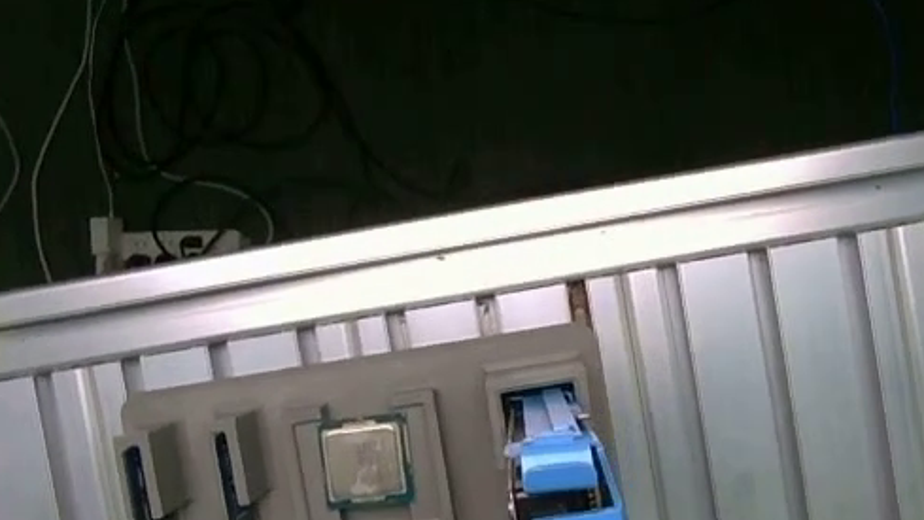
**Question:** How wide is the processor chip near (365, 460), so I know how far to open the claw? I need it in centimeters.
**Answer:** about 3.5 cm

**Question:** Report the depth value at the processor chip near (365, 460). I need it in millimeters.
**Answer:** about 307 mm

